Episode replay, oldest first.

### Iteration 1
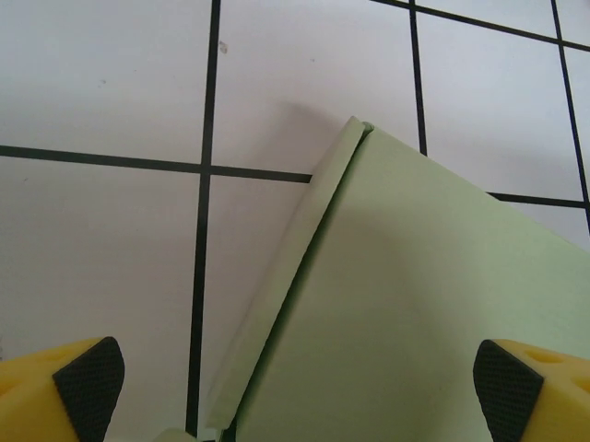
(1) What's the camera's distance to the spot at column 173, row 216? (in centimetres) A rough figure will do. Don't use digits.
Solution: fourteen centimetres
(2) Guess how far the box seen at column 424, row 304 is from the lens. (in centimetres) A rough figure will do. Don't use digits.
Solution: eleven centimetres

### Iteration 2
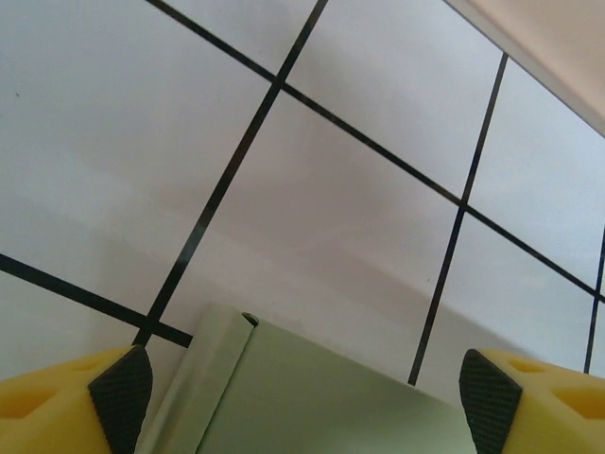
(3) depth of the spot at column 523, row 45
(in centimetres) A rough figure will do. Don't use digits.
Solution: twenty-one centimetres
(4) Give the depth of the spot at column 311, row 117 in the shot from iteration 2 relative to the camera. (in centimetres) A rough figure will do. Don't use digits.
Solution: fifteen centimetres

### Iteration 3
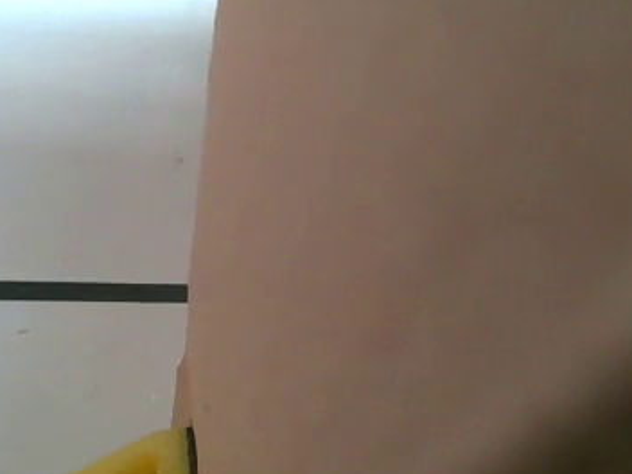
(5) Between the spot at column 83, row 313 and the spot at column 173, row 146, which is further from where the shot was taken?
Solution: the spot at column 173, row 146
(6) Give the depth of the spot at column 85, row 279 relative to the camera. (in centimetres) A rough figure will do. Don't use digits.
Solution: thirteen centimetres
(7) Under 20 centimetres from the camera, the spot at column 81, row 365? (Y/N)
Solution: Y
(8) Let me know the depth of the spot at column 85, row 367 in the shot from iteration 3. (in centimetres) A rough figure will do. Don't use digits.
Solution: twelve centimetres
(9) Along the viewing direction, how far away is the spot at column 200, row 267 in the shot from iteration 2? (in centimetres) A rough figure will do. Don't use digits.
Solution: twelve centimetres
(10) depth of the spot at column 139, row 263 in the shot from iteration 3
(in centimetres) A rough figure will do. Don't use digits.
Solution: fourteen centimetres
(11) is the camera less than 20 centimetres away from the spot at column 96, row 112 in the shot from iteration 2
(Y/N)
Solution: Y
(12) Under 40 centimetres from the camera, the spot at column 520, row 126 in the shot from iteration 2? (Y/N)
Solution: Y
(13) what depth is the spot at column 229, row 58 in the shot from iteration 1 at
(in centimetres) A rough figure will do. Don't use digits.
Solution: sixteen centimetres
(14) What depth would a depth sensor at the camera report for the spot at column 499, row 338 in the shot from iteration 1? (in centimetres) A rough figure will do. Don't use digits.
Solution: twelve centimetres
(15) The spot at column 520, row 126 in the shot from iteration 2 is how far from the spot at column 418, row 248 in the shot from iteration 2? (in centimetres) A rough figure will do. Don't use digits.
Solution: ten centimetres
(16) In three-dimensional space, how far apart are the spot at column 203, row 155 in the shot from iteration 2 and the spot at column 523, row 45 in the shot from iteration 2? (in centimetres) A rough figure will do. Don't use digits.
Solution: twenty centimetres
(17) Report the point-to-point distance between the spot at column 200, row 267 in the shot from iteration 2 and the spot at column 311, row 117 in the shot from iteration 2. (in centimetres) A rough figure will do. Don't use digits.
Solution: seven centimetres
